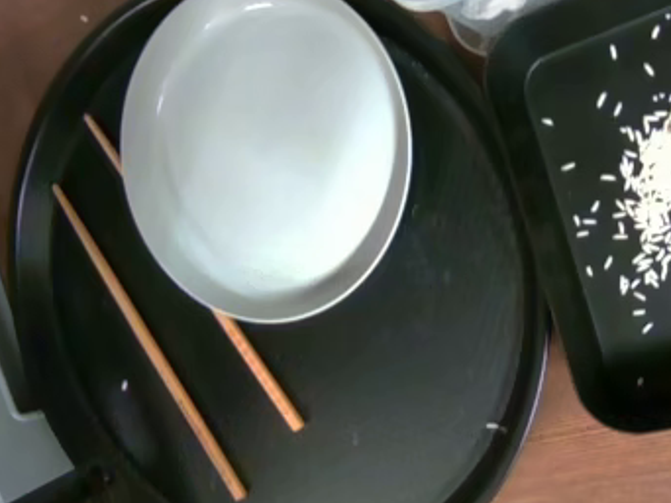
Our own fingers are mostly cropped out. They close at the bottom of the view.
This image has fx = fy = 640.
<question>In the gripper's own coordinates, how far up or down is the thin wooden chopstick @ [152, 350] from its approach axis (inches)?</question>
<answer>Move the gripper 6.0 inches down.</answer>
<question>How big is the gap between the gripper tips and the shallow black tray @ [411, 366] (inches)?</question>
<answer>The gap is 10.2 inches.</answer>
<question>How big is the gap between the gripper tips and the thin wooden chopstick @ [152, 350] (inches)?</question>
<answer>The gap is 14.3 inches.</answer>
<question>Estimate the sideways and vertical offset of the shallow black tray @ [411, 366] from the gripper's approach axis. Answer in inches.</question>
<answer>Move the gripper 0.3 inches left and 5.0 inches down.</answer>
